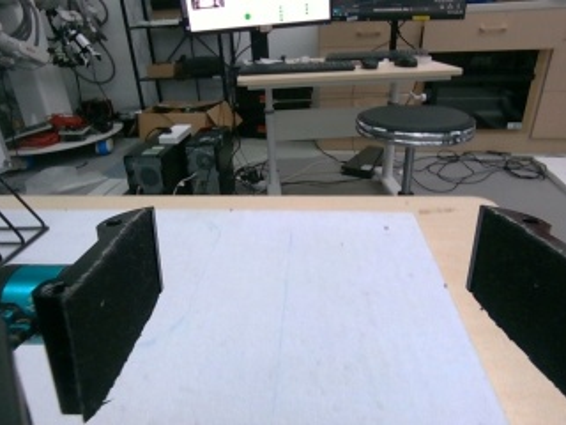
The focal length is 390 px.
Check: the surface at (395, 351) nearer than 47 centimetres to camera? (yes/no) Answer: Yes.
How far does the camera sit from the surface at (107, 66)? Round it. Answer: 3.10 metres.
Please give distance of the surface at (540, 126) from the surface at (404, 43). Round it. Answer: 0.98 metres.
